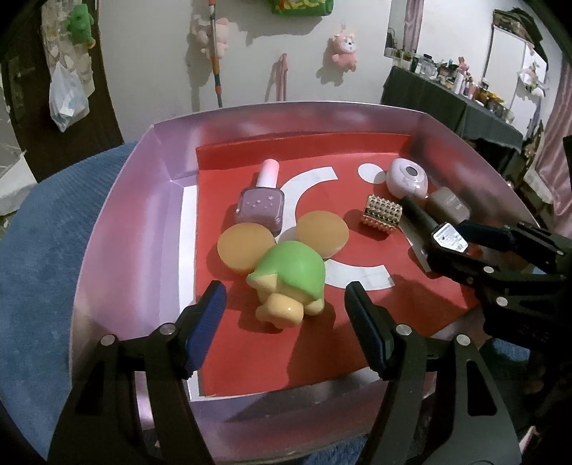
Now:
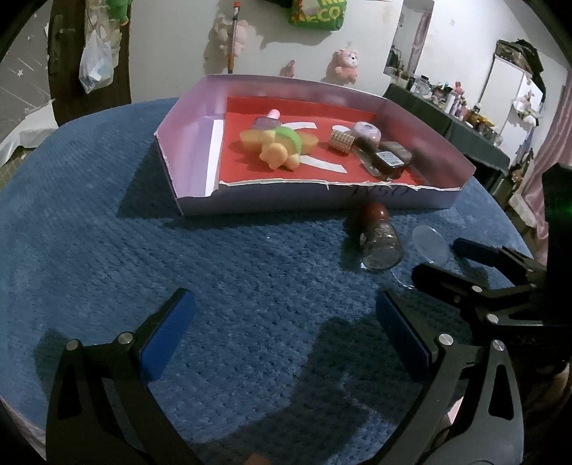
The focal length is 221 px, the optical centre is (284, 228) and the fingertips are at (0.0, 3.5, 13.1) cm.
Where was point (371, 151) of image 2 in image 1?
[423, 226]
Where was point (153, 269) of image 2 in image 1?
out of view
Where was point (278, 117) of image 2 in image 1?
[277, 180]
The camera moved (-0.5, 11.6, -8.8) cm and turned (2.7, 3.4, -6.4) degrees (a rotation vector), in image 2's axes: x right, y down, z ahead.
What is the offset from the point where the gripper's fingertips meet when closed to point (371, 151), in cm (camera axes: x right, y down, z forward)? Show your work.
Match in image 1: (423, 226)
Lens distortion: too large to triangulate
Depth ≈ 25.5 cm
Right of the camera ≈ 11.2 cm
Down from the camera ≈ -9.8 cm
Offset = (right, down, depth) − fingertips = (11.2, -9.8, 25.5) − (0.0, 3.5, 13.1) = (11.2, -13.3, 12.4) cm
Would closing now pinch that exact spot? no
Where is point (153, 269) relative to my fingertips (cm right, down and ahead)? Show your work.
Match in image 1: out of view, so can't triangulate
Depth ≈ 12.3 cm
Right of the camera ≈ -8.4 cm
Down from the camera ≈ 2.6 cm
Offset = (right, down, depth) − fingertips = (-8.4, 2.6, 12.3) − (0.0, 3.5, 13.1) = (-8.4, -0.9, -0.8) cm
Would closing now pinch that exact spot? no
